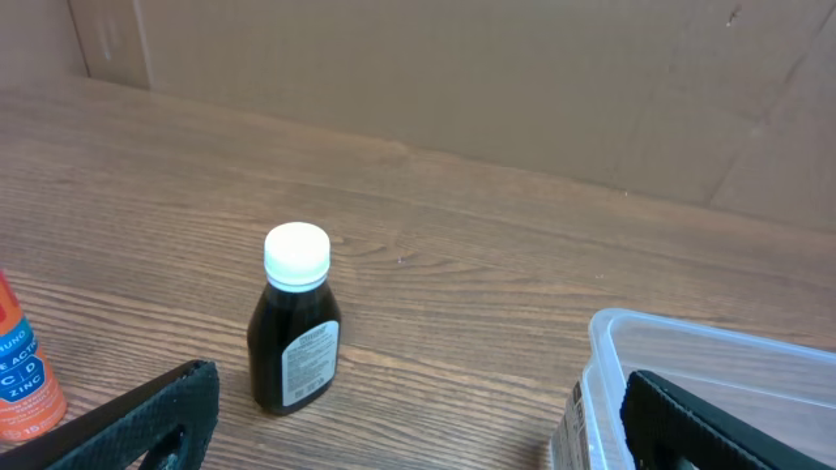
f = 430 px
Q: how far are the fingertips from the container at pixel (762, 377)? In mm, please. Roughly 222 mm.
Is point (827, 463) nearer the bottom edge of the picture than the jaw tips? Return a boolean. True.
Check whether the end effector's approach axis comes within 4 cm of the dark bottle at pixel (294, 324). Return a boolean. False
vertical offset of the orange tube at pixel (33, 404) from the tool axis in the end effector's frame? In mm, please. The TCP, moving up or down in gripper coordinates to center on the orange tube at pixel (33, 404), needs to go 87 mm down.
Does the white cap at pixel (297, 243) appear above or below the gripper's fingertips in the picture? The white cap at pixel (297, 243) appears above the gripper's fingertips in the picture.
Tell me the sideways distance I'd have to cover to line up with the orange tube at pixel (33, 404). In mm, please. Roughly 183 mm left for the orange tube at pixel (33, 404).
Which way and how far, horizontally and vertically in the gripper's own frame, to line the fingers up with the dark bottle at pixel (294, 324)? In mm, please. To line the gripper up with the dark bottle at pixel (294, 324) in its own frame, it should move 60 mm left and 56 mm down.
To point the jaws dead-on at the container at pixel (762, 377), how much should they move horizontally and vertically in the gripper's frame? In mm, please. The alignment correction needed for the container at pixel (762, 377) in the gripper's frame is 179 mm right and 91 mm down.
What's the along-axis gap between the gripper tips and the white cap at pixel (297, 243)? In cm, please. That'd be 10 cm.
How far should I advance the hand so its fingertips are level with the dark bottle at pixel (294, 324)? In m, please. The dark bottle at pixel (294, 324) is 0.09 m ahead.
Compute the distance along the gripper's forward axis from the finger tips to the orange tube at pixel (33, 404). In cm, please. 7 cm from the fingertips.
